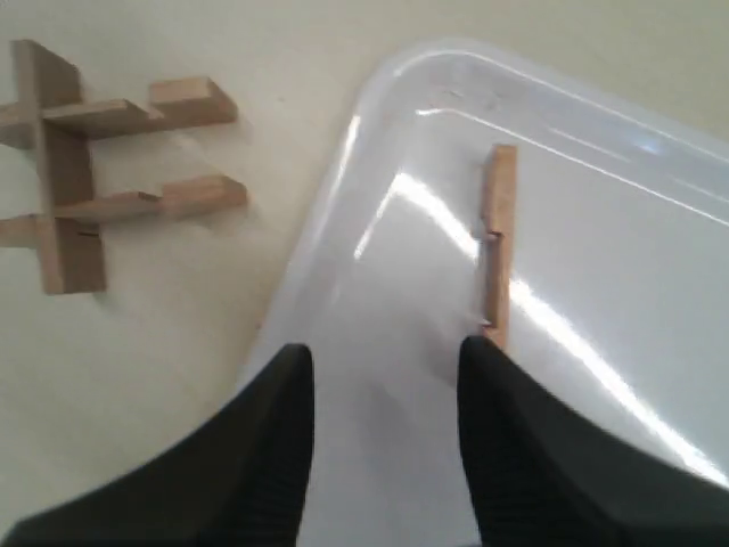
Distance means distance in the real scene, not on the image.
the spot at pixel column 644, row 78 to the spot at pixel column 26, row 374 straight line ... 8.8 inches.
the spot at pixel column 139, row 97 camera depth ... 7.4 inches.
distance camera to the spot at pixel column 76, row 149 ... 7.2 inches.
